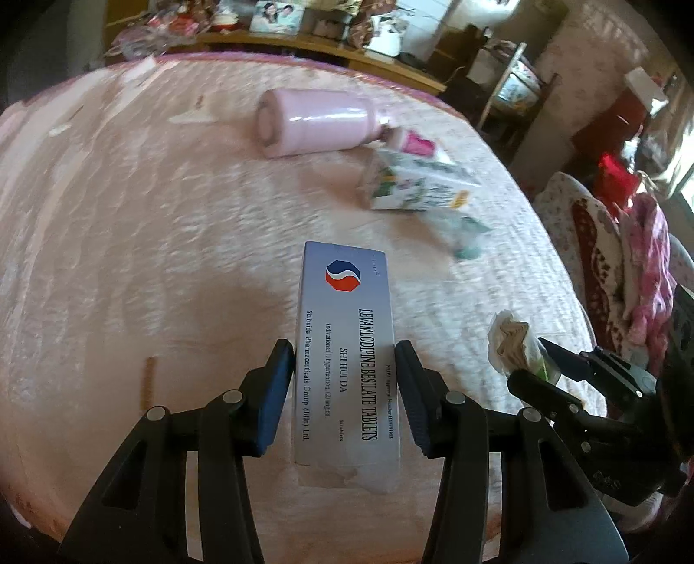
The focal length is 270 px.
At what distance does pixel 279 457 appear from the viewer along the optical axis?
11.9 centimetres

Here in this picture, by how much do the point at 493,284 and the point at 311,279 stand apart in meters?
0.20

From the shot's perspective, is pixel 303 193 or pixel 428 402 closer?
pixel 428 402

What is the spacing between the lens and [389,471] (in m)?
0.09

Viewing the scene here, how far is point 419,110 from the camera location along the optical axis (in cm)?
47.0

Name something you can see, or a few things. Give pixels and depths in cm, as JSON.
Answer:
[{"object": "pink quilted table", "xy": [129, 260], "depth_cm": 14.3}]

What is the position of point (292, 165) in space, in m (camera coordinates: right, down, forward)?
(-0.049, -0.115, 0.238)

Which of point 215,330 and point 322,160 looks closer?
point 215,330

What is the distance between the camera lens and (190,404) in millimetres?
118

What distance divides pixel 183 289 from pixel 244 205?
85 millimetres

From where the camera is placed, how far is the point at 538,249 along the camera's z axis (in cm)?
32.3

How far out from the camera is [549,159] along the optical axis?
1173 mm

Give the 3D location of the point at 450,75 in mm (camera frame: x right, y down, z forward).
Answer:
(675, -1320, 1212)

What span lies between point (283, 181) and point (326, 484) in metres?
0.23

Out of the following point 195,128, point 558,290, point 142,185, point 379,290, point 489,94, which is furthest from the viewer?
point 489,94

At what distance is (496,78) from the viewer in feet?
2.95

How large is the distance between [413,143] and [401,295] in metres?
0.17

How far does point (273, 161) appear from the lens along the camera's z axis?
0.23 meters
